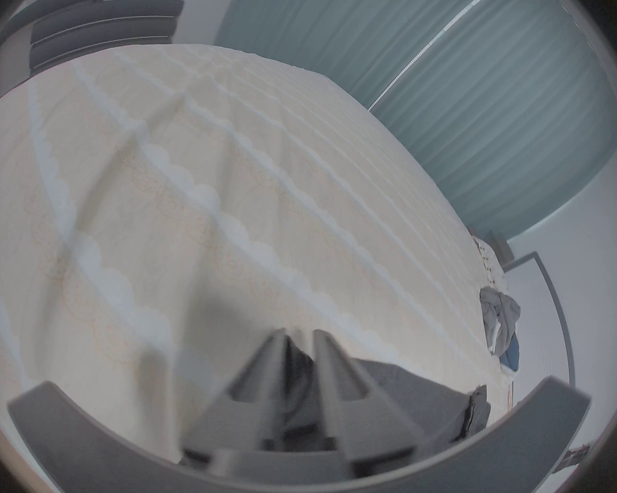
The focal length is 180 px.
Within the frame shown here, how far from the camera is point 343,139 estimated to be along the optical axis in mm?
317

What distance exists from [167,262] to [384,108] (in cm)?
160.5

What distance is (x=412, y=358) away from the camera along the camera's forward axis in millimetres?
164

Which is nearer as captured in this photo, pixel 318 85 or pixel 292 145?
pixel 292 145

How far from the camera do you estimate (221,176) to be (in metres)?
0.126

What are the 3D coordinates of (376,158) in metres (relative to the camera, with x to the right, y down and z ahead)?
(0.161, -0.204, 0.383)

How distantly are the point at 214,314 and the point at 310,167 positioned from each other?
181mm

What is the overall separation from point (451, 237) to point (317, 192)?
0.570 m

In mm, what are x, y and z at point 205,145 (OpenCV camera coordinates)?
(-88, -87, 129)

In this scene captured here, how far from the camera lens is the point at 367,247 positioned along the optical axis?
197 mm

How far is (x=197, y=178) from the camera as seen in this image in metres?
0.113

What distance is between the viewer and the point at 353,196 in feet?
0.750

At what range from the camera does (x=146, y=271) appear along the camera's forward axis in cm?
7.5

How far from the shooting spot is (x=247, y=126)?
172 mm

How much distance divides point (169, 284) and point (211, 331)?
34 millimetres

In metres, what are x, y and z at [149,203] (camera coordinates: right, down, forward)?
(-0.099, -0.026, 0.087)

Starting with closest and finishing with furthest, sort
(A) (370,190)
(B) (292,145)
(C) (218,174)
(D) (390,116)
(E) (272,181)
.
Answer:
(C) (218,174)
(E) (272,181)
(B) (292,145)
(A) (370,190)
(D) (390,116)

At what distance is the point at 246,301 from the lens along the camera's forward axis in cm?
10.2

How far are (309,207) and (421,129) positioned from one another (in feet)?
5.011

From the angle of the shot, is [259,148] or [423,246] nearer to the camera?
[259,148]

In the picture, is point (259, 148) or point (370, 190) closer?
point (259, 148)

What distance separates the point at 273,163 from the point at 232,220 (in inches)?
3.25

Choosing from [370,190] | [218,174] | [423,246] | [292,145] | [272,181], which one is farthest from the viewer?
[423,246]
